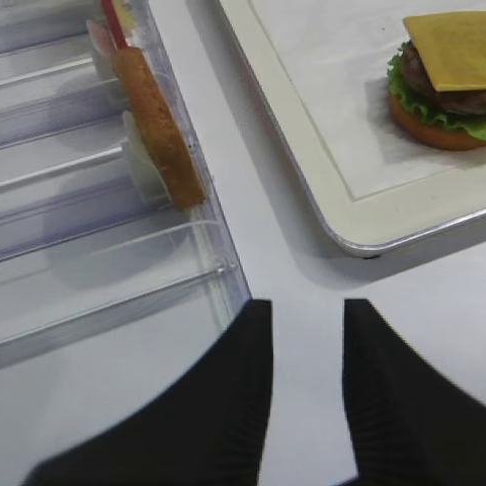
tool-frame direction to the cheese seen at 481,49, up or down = Up
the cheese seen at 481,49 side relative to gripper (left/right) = Right
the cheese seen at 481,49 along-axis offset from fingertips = 0.258 m
